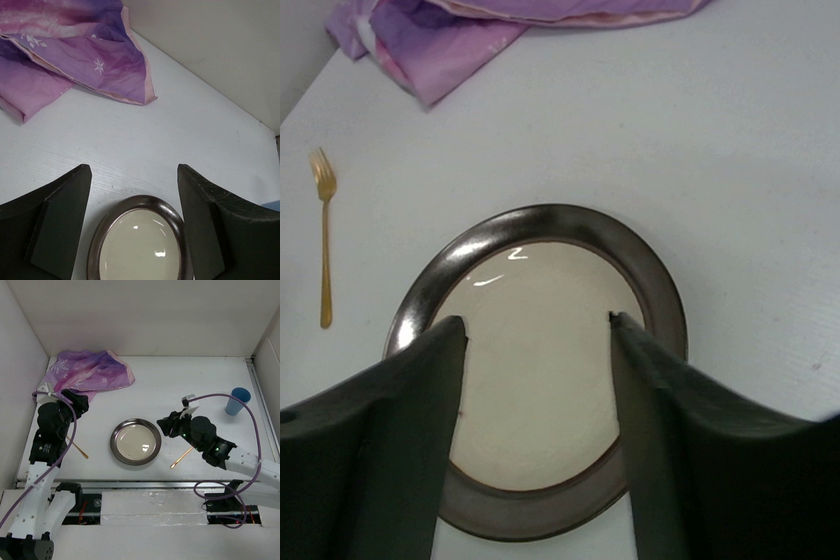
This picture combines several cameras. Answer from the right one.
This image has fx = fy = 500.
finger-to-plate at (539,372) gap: 0.21 meters
